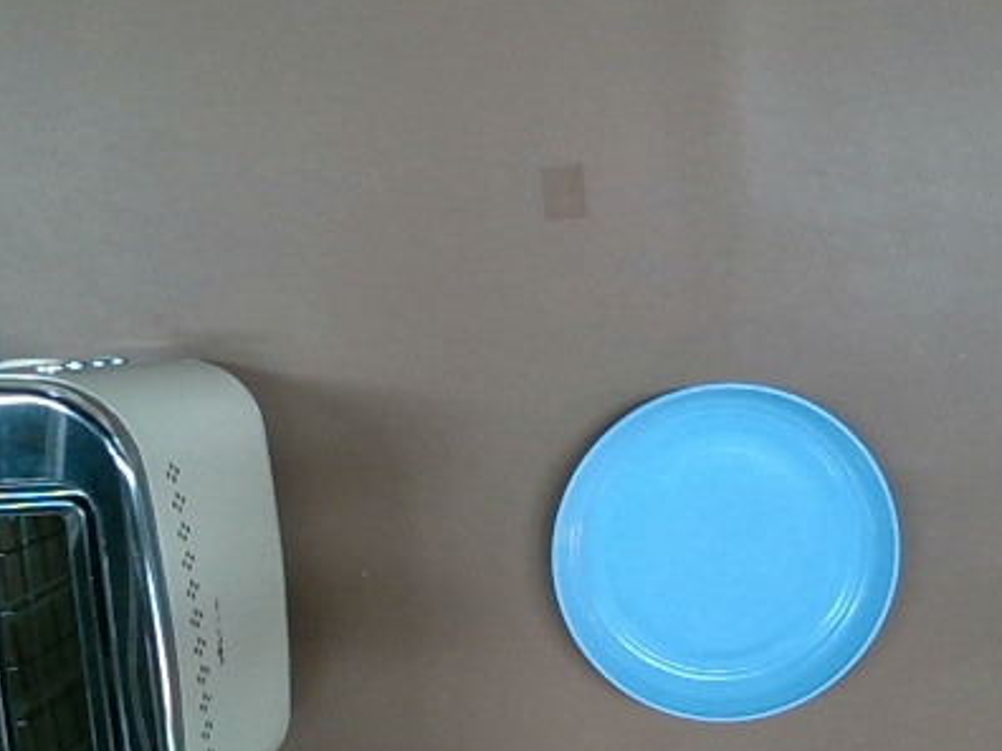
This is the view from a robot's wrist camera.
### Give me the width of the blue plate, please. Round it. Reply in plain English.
I'd put it at 0.20 m.

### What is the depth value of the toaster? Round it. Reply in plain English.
0.39 m or so.

